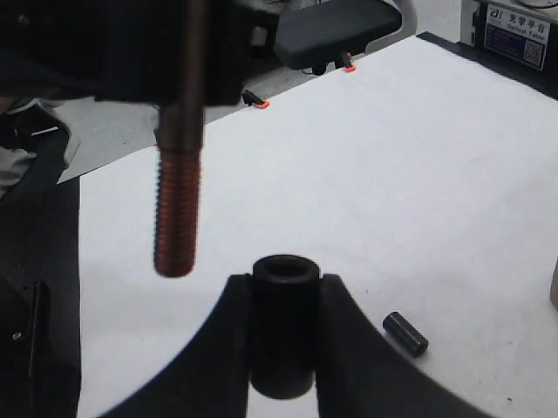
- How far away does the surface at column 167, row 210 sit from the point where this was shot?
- Approx. 9.4 cm.
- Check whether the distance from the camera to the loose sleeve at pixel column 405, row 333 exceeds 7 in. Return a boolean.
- True
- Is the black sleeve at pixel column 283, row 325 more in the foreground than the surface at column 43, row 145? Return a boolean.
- True
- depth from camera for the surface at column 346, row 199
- Approx. 48.0 cm.
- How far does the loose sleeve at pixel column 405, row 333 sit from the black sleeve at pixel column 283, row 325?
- Approx. 26.2 cm.
